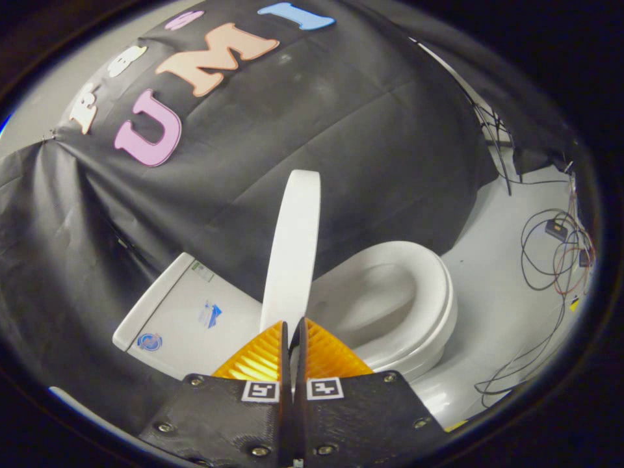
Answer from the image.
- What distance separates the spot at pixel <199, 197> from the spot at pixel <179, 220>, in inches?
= 6.4
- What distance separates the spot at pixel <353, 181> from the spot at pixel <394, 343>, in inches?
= 21.2
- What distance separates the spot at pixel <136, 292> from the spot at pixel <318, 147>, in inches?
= 34.3
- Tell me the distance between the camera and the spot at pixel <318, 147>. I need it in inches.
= 23.8
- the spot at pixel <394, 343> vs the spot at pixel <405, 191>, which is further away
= spot at pixel <405, 191>
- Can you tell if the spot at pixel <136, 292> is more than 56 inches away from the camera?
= no
